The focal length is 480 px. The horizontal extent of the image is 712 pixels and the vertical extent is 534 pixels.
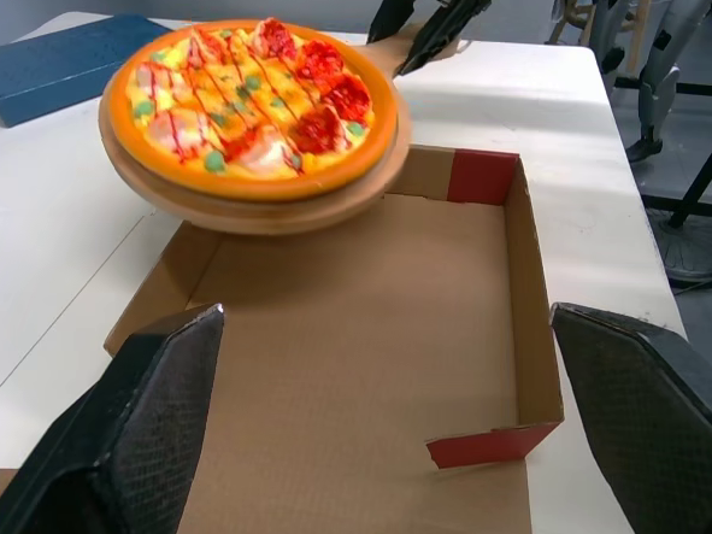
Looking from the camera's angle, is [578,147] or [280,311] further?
[578,147]

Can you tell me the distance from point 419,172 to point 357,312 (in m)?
0.12

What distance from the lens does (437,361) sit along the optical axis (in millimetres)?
282

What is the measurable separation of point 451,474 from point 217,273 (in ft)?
0.66

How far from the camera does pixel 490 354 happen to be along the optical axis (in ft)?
0.93

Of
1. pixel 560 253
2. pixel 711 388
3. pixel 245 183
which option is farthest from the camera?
pixel 560 253

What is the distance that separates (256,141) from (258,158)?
13mm

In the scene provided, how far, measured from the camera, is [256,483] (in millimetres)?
230

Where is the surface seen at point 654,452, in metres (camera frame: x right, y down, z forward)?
(0.043, 0.027, 0.068)

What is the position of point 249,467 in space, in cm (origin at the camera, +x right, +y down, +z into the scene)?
(-5.3, 10.0, 23.6)

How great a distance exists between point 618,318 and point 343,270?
0.25 metres

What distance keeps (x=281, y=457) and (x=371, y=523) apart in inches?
2.15

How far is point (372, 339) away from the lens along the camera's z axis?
0.960 ft

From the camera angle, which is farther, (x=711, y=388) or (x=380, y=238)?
(x=380, y=238)

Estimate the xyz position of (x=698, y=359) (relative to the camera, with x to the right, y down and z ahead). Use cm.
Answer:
(5.0, 1.3, 6.9)

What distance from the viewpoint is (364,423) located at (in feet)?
0.83

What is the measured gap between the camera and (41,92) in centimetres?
50.5

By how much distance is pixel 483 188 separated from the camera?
36.5cm

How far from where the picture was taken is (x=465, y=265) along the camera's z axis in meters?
0.34

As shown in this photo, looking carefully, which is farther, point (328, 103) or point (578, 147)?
point (578, 147)

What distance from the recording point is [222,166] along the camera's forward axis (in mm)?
251

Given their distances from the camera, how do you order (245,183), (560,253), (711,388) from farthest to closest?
(560,253)
(245,183)
(711,388)

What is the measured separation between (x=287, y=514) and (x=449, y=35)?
0.33 meters
